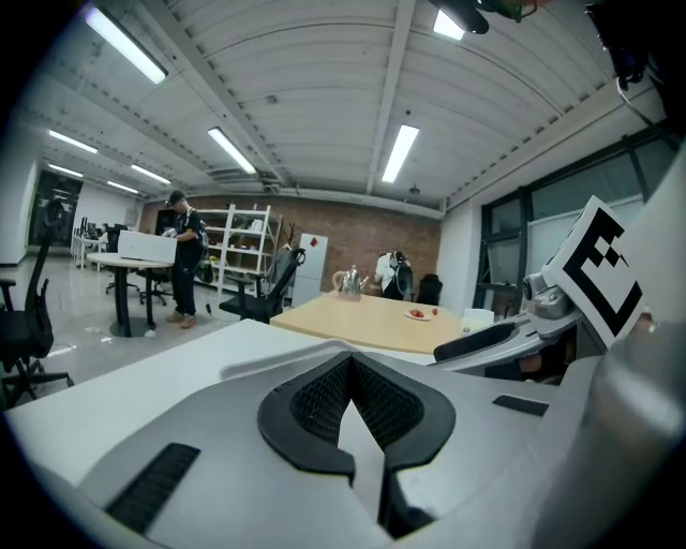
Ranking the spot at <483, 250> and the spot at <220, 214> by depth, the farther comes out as the spot at <220, 214>.
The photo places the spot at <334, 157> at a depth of 8.1 feet.
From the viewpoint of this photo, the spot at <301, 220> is 11.8 feet away.
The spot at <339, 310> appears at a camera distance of 2.5 feet.
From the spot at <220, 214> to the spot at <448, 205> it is 17.3 feet.
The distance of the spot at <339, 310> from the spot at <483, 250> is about 9.9 feet.
